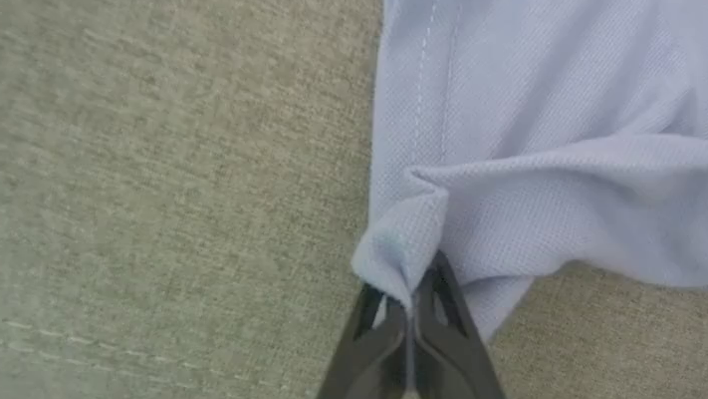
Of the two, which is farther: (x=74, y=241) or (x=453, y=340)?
(x=74, y=241)

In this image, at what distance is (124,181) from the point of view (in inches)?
4.49

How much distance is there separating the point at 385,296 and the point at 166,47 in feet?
0.239

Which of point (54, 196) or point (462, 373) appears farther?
point (54, 196)

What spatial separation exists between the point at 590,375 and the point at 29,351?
0.148m

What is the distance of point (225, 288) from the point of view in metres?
0.122

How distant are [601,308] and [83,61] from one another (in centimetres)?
14.8

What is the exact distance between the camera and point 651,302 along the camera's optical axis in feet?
0.470

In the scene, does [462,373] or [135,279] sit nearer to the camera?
[462,373]

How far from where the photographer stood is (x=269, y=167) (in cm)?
11.9

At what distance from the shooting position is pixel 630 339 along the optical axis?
14.4 cm

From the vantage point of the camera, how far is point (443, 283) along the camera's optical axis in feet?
0.293

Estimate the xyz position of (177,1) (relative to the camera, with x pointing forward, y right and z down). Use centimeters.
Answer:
(11.2, -3.8, -4.3)

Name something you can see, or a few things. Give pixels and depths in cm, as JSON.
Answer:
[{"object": "rumpled sleeve", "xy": [442, 44], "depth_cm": 11.9}]

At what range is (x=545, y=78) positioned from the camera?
123 millimetres

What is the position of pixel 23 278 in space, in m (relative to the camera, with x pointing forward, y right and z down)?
(0.115, -0.070, 0.017)

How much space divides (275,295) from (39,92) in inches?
2.60

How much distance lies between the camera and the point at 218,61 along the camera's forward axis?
115 millimetres
